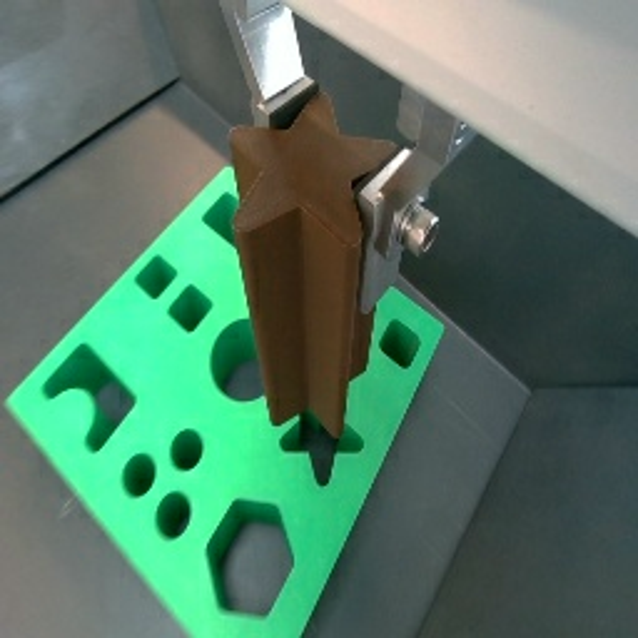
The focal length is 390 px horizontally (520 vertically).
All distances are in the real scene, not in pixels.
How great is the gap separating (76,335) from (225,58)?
0.938 ft

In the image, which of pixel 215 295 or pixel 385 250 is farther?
pixel 215 295

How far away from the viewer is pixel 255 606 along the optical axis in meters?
0.266

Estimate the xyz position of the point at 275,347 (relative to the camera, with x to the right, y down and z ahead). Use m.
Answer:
(-0.014, 0.008, 0.145)

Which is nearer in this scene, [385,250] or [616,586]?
[385,250]

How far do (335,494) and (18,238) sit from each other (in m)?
0.373

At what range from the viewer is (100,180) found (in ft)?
1.407

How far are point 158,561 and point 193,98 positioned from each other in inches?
16.53

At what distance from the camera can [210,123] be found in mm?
475

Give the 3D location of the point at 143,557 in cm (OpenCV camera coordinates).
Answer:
(-10.1, 10.8, 23.2)

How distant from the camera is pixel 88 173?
43.3cm

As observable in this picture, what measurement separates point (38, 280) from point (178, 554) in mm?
265

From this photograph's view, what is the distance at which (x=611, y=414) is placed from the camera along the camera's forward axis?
0.912 feet

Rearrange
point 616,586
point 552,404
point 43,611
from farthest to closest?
point 552,404
point 43,611
point 616,586

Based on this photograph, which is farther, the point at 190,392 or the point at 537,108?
the point at 190,392

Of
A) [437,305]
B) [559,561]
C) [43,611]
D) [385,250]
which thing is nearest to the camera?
[385,250]

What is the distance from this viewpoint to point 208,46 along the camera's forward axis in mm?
449

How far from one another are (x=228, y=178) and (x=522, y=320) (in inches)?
10.98

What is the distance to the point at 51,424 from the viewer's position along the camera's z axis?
10.35 inches

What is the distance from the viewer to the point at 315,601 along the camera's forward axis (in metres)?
0.226

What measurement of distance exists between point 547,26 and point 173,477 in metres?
0.256

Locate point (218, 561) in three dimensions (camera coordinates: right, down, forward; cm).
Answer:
(-6.4, 12.5, 26.5)

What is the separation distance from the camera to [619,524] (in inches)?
9.06
